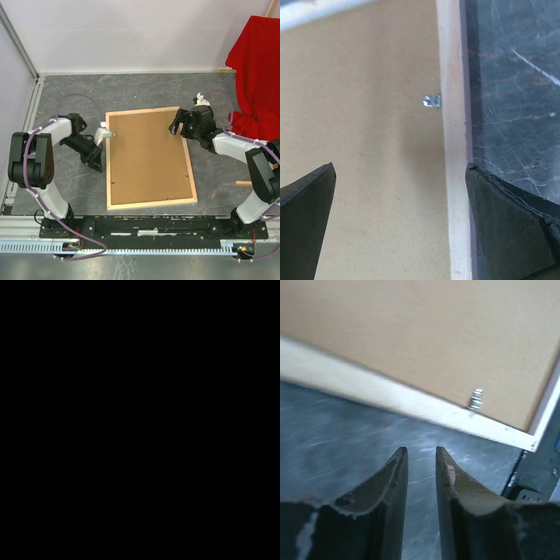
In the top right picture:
Q1. which way to nudge the arm for the hardboard near (331,105), left or right
Tell me briefly.
A1. My answer: left.

Q2. How far away along the pointing direction is the hardboard near (331,105) from the gripper fingertips? Tell me briefly.
A2. Approximately 9.2 cm.

